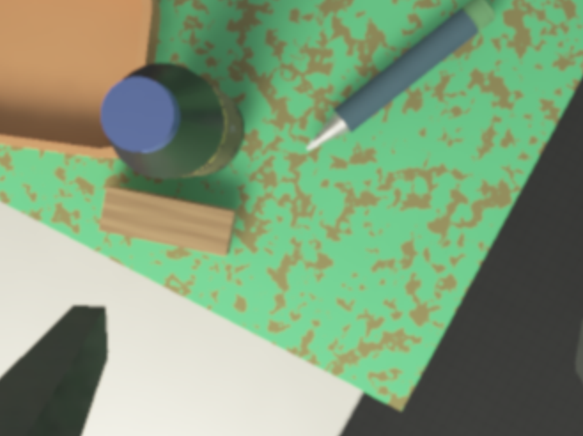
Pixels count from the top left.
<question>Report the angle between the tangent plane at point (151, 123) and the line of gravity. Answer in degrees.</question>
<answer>90 degrees.</answer>
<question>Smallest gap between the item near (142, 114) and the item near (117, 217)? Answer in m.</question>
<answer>0.016 m.</answer>
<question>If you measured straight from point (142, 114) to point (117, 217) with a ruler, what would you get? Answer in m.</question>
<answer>0.159 m.</answer>
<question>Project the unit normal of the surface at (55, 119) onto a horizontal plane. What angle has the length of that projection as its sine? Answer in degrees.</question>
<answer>0 degrees.</answer>
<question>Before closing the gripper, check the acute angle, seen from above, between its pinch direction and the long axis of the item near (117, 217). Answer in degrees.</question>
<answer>10 degrees.</answer>
